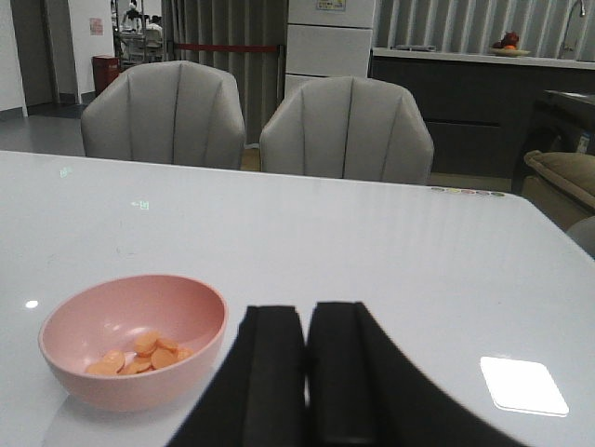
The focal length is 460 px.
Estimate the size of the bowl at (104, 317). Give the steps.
Real size ≈ 12.9 cm
Edge pixels: (52, 370), (226, 312)
Size in the image = √((226 - 52)² + (370 - 312)²) = 183 px
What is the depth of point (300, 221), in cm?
70.2
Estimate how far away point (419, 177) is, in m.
1.194
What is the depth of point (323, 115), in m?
1.310
